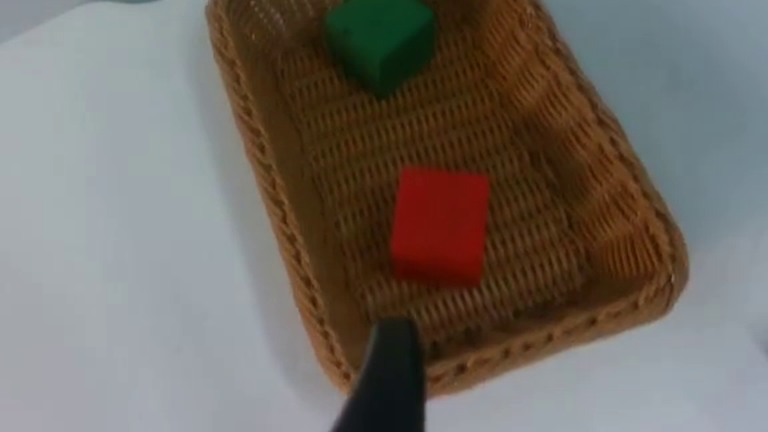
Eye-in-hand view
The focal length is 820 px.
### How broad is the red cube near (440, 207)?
4.7 centimetres

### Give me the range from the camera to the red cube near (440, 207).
43.7 centimetres

